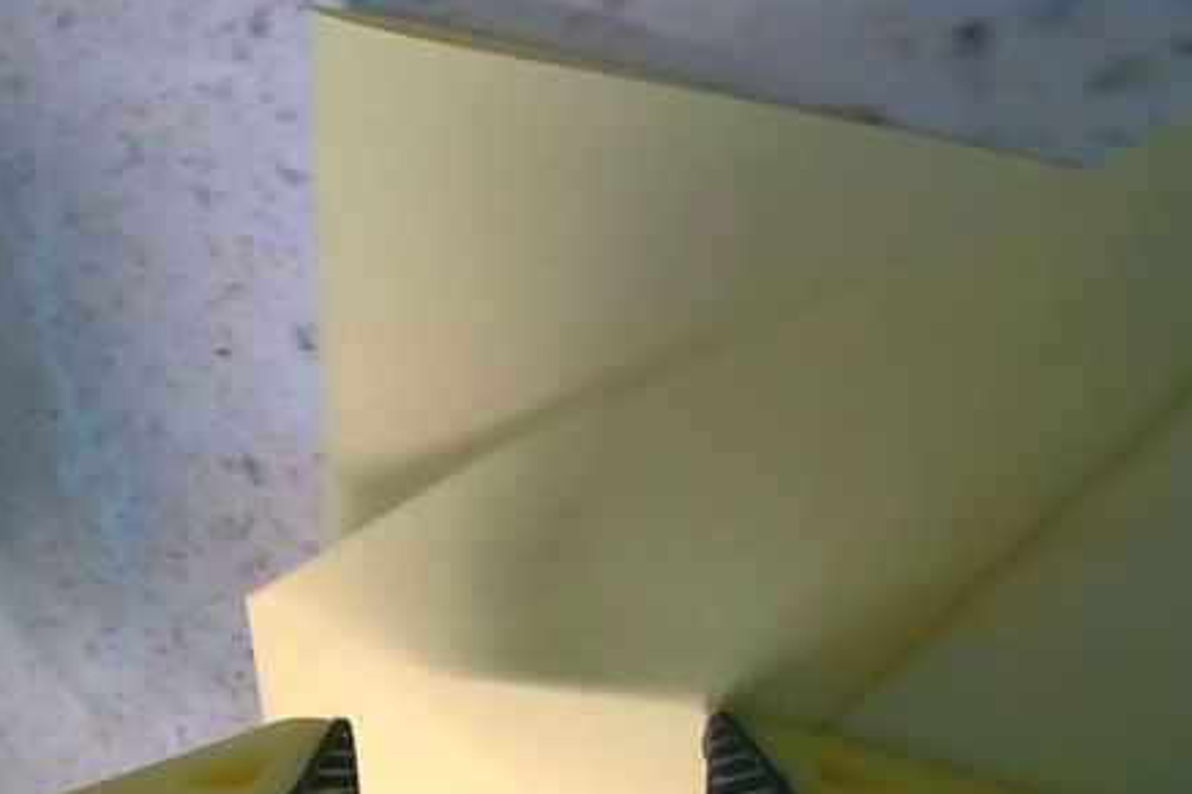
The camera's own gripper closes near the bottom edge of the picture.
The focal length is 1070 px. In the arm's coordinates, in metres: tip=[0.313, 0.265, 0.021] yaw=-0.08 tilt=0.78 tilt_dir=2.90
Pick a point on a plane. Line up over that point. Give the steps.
Plane: pixel (789, 421)
Where the gripper would land: (625, 708)
Error right in the picture ~ 0.015 m
Error up in the picture ~ 0.033 m
Picture right, in the arm's axes = (cos(yaw), sin(yaw)) = (cos(-0.08), sin(-0.08)) = (0.997, -0.080)
Picture up, in the arm's axes = (-sin(yaw), cos(yaw)) = (0.080, 0.997)
Move = error right * picture right + error up * picture up = 0.015 * (0.997, -0.080) + 0.033 * (0.080, 0.997) = (0.018, 0.032) m
Goal = tip + move = (0.313, 0.265) + (0.018, 0.032) = (0.331, 0.297) m
Length of the move = sqrt(0.018**2 + 0.032**2) = 0.037 m
Lined up before the move (within 0.02 m)? 0.037 >= 0.02, so no
